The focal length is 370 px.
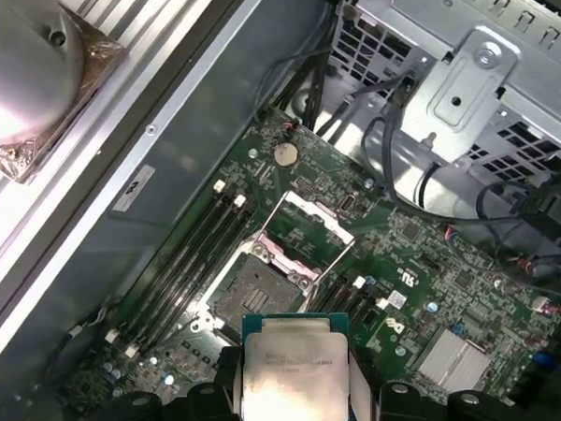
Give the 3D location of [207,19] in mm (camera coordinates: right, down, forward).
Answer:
(-34, -88, 170)

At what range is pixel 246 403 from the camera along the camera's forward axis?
0.494 ft

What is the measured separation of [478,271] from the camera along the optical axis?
0.309 metres

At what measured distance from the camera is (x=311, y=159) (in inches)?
12.51

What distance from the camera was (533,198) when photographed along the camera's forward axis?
0.253m

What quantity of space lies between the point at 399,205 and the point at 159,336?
0.223 m

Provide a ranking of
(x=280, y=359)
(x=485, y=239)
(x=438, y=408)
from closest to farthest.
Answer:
1. (x=438, y=408)
2. (x=280, y=359)
3. (x=485, y=239)

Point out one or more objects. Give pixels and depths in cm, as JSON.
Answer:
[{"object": "cpu cover", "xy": [309, 219], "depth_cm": 31.3}]

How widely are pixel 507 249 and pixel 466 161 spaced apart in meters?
0.083

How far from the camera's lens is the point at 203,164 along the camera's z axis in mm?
283

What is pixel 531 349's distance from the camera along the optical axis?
30.2cm

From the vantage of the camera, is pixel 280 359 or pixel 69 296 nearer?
pixel 280 359

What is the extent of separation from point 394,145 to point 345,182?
0.198 feet

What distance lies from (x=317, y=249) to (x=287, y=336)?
0.159 metres

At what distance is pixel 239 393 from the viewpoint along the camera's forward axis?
137 mm

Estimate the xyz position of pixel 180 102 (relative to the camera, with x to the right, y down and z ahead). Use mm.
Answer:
(-45, -49, 169)

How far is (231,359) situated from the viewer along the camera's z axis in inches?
5.49
